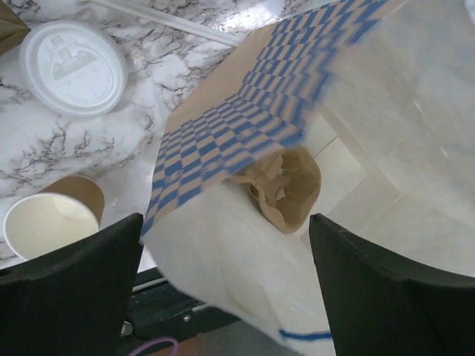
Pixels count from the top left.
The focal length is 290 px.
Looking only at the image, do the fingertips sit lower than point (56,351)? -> no
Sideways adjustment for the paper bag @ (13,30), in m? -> left: 0.195 m
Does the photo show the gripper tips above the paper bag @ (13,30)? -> no
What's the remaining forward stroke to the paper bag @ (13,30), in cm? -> about 18.8 cm
